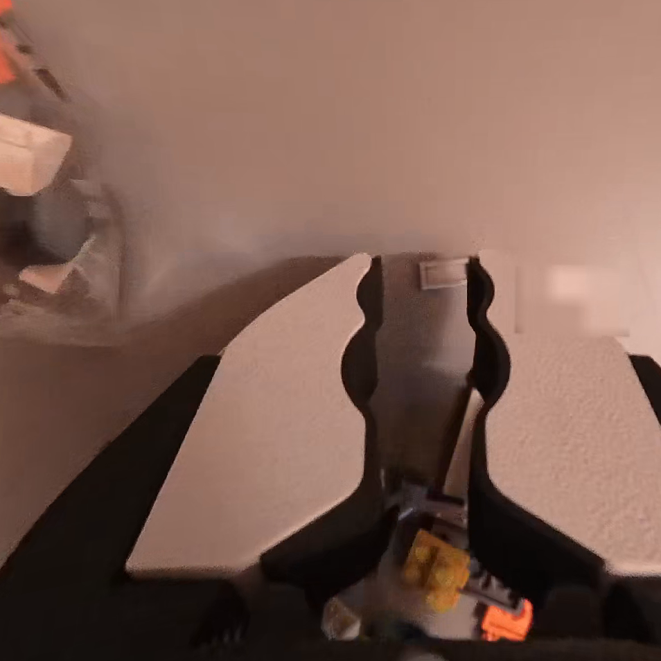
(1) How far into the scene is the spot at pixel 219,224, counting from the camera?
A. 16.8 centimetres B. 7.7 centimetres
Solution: A. 16.8 centimetres
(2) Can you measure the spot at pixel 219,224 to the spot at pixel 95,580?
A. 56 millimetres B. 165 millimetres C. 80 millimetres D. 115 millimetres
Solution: D. 115 millimetres
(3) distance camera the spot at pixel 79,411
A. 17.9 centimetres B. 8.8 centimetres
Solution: A. 17.9 centimetres
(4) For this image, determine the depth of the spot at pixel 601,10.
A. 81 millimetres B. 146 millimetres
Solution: B. 146 millimetres
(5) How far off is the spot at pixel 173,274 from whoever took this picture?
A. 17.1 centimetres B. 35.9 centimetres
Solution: A. 17.1 centimetres
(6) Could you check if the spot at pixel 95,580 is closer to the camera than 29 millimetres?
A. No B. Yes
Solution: A. No
